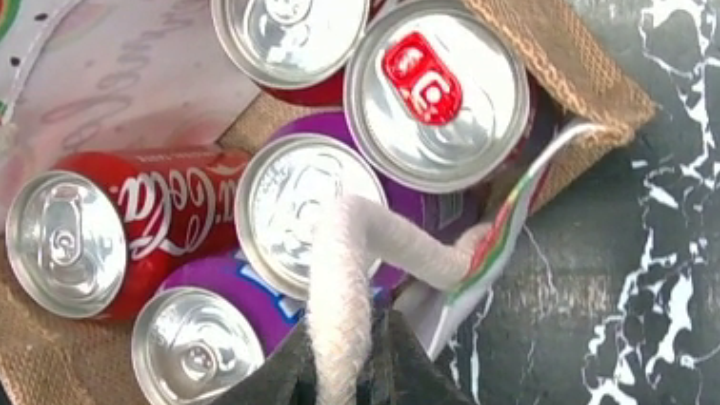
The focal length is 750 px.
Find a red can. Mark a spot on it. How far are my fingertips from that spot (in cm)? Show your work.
Where the fingertips would meet: pixel (349, 323), depth: about 14.9 cm
Red can: pixel (103, 223), depth: about 26.2 cm
Forward = object depth - fingertip depth = 26.2 - 14.9 = 11.3 cm
Right of the fingertips: about -9.2 cm
Down from the fingertips: about -2.2 cm
Distance = sqrt(forward^2 + right^2 + down^2) = sqrt(11.3^2 + (-9.2)^2 + (-2.2)^2) = 14.7 cm
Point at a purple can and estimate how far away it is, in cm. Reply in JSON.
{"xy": [218, 318], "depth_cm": 25.1}
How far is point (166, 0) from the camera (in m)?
0.26
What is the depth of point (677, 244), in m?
0.31
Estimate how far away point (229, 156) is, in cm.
33.7
